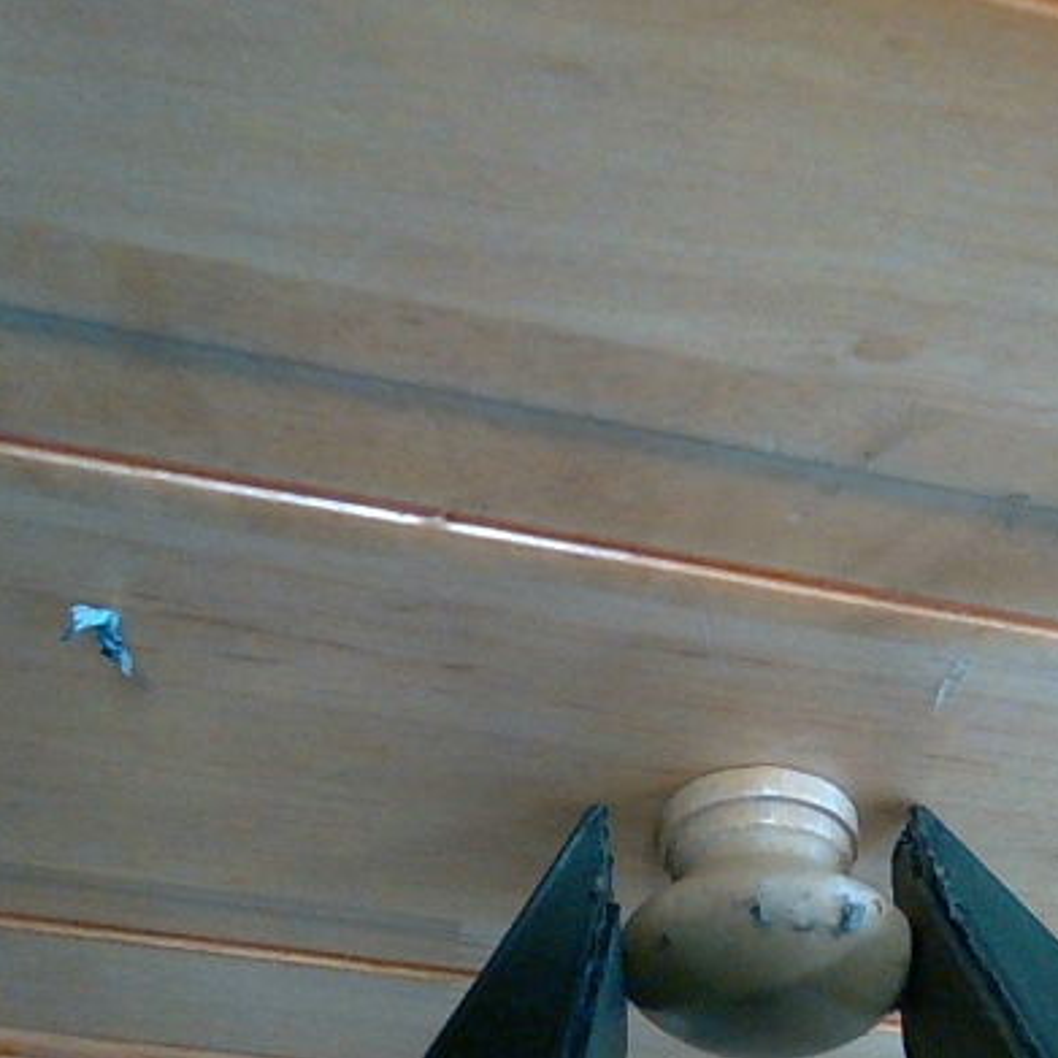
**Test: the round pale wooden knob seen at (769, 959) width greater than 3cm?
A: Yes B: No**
B

